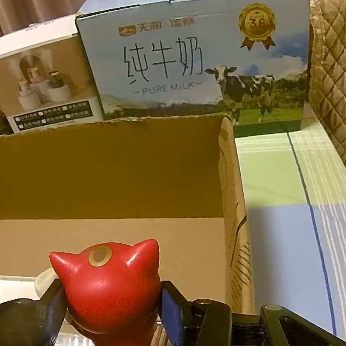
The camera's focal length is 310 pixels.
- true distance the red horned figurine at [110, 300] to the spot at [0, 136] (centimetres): 23.0
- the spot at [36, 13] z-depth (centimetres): 111.8
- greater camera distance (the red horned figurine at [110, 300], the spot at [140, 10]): spot at [140, 10]
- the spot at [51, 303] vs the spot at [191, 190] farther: spot at [191, 190]
